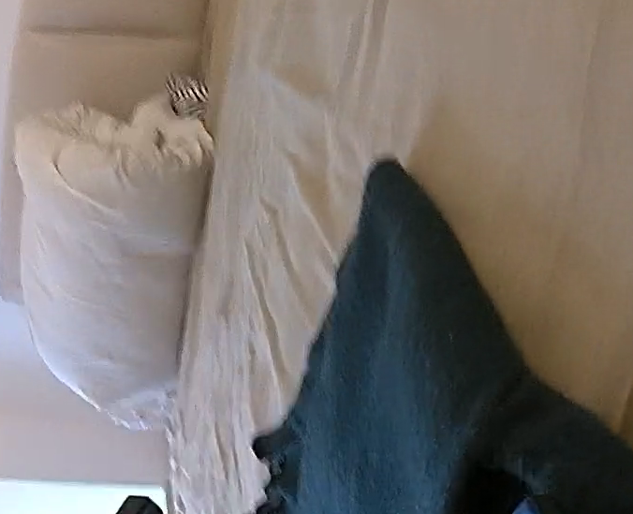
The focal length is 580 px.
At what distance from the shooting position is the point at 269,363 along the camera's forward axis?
1.431ft

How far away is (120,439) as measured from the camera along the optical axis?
6.939 ft

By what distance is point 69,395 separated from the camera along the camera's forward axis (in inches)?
84.31

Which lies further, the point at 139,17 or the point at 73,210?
the point at 139,17

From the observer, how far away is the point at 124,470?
1.995 meters

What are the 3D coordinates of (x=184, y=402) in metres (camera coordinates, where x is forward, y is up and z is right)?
(1.059, -0.272, -0.253)

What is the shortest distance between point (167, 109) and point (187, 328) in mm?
591

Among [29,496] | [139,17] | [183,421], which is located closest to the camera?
[183,421]

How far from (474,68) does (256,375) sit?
35.5 centimetres

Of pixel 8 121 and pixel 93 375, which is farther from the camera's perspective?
pixel 8 121

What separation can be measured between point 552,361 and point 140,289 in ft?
3.612

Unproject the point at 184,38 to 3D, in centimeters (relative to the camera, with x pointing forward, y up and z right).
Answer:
(161.8, 66.4, -39.3)

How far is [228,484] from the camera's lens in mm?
565

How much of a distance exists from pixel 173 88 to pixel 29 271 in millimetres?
614

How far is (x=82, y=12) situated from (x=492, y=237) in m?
1.727

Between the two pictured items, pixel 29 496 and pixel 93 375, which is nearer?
pixel 93 375

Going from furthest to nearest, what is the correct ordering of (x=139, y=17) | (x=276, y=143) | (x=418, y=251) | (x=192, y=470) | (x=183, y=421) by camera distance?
(x=139, y=17), (x=183, y=421), (x=192, y=470), (x=276, y=143), (x=418, y=251)

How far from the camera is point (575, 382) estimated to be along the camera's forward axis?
0.125 meters

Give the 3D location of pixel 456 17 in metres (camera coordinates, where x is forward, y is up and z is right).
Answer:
(0.210, 0.096, 0.053)

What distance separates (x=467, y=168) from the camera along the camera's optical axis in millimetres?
191

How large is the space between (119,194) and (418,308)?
0.997 metres

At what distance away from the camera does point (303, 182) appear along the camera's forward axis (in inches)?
16.18

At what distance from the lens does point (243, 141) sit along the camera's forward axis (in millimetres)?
742
